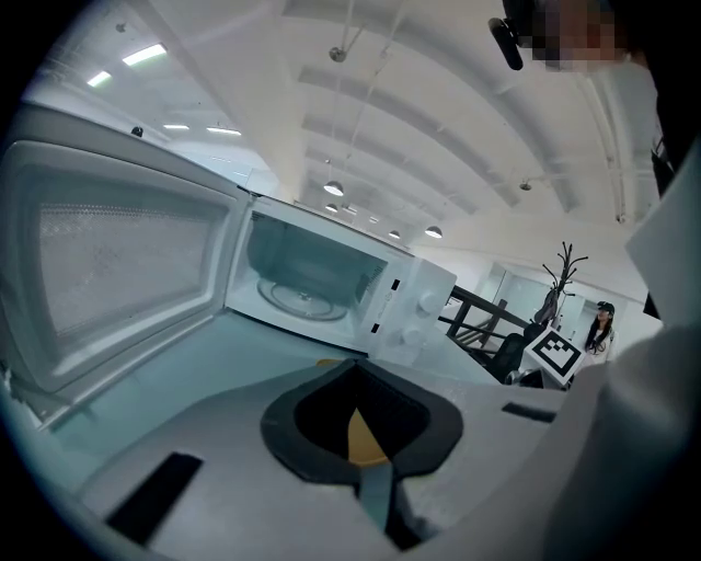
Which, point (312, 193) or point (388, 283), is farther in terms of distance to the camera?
point (312, 193)

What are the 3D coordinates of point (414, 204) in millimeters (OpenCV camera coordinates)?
(2094, -2570, 5168)

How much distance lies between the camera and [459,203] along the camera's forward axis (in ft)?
14.013

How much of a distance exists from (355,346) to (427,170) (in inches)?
190.64

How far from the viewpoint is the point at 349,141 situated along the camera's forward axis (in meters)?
3.514

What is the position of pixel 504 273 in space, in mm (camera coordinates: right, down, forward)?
(4989, -206, 4340)

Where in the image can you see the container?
[364,441]

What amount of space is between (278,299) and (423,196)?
564.0 centimetres

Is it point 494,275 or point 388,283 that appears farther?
point 494,275

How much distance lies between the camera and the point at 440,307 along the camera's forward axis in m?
0.312

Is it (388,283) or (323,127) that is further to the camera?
(323,127)

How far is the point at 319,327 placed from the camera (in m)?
0.343

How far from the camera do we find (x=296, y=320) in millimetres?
329

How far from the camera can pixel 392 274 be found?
0.325 m

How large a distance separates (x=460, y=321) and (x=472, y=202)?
15.502ft

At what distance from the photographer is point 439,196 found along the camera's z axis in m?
4.379

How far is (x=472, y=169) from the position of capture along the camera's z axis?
2895 millimetres

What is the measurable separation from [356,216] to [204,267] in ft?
21.478
